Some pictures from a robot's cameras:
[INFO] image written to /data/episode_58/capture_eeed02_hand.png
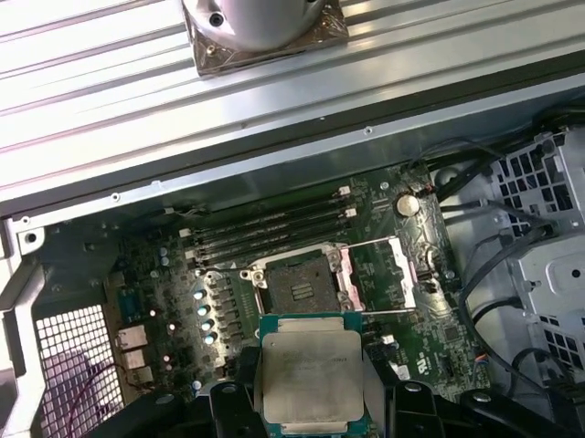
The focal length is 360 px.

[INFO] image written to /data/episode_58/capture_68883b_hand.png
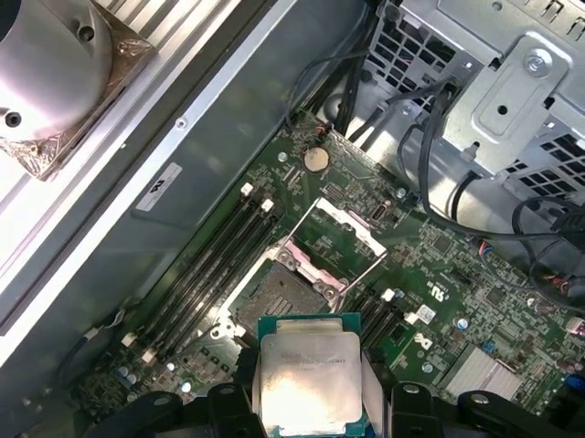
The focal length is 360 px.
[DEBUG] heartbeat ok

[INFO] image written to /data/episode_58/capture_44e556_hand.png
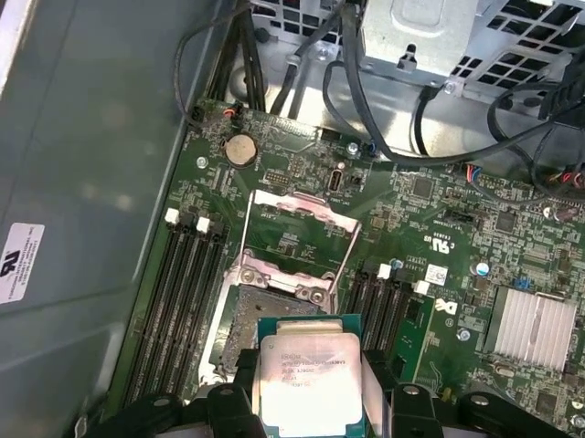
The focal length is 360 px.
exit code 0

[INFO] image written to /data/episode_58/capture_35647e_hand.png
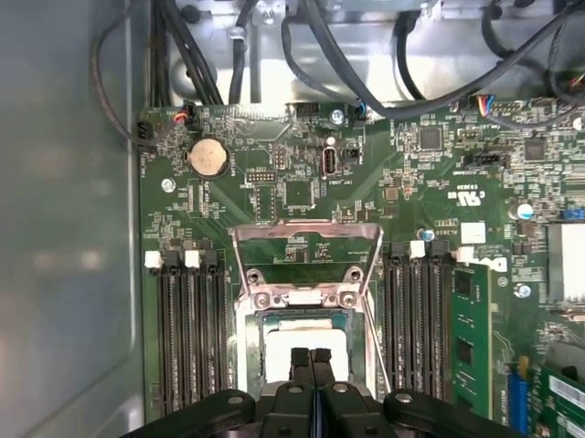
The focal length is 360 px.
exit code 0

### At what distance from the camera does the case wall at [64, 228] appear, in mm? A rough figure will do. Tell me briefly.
Depth: 138 millimetres.

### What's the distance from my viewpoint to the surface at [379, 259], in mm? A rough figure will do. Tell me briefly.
Somewhere near 200 millimetres.

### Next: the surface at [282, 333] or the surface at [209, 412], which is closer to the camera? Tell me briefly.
The surface at [209, 412] sits closer.

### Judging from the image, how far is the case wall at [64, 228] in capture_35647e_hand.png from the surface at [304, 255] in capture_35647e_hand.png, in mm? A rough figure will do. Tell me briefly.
114 millimetres

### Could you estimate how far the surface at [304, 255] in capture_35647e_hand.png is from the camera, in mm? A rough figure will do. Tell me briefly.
200 millimetres from the camera.

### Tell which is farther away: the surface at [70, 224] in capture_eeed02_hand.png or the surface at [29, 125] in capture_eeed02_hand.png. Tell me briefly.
The surface at [29, 125] in capture_eeed02_hand.png is further away.

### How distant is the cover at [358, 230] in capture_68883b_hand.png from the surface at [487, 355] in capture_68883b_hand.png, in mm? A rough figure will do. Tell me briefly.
That's roughly 139 millimetres.

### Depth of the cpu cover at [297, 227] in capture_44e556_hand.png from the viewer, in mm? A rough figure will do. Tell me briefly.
The depth is 239 millimetres.

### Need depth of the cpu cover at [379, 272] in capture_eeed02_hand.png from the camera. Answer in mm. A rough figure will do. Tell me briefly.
Close to 332 millimetres.

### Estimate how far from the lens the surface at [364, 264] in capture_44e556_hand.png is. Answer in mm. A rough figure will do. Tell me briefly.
I'd say 220 millimetres.

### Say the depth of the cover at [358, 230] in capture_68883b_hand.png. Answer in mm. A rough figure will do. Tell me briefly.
Depth: 292 millimetres.

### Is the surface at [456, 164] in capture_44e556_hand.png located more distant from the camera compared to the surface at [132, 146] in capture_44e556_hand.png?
Yes

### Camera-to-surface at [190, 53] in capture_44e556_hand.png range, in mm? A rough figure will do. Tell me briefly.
The surface at [190, 53] in capture_44e556_hand.png sits about 222 millimetres away.

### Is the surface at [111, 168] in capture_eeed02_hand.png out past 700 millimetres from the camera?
No

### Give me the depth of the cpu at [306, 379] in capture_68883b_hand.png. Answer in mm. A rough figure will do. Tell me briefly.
About 153 millimetres from the camera.

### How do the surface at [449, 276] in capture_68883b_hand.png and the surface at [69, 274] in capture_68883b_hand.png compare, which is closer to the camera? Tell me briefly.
That would be the surface at [69, 274] in capture_68883b_hand.png.

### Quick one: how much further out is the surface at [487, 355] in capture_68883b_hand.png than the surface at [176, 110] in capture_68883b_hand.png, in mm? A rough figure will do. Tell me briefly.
Close to 129 millimetres.

